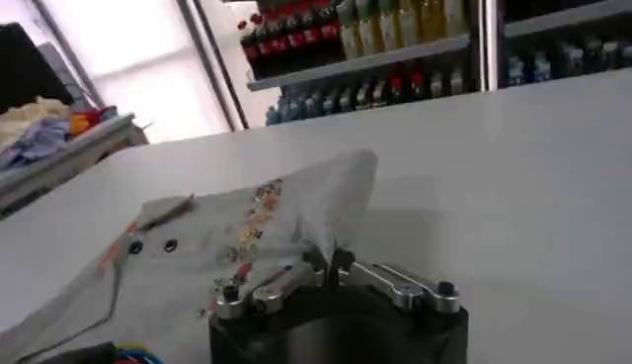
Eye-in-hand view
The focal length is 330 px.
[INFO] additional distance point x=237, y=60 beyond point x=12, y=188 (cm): 114
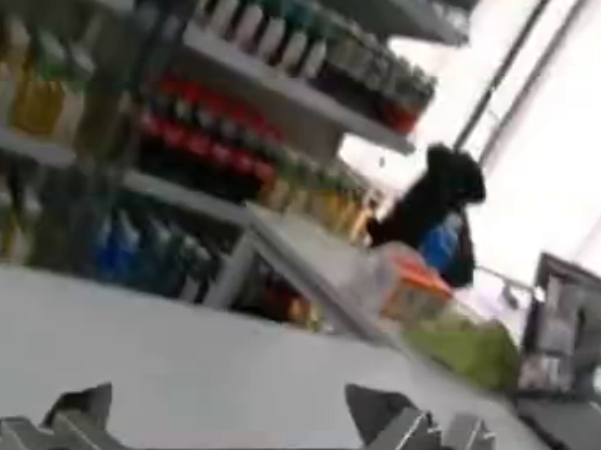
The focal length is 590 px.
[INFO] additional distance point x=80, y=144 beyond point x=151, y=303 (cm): 64
